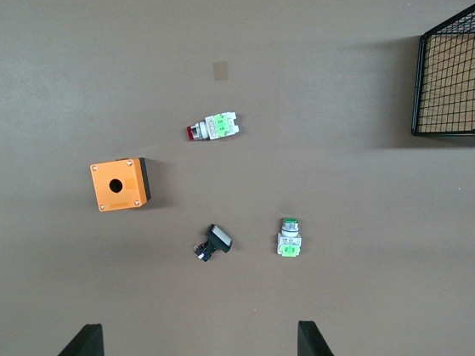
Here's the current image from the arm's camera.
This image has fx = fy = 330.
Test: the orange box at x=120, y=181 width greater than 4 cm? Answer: yes
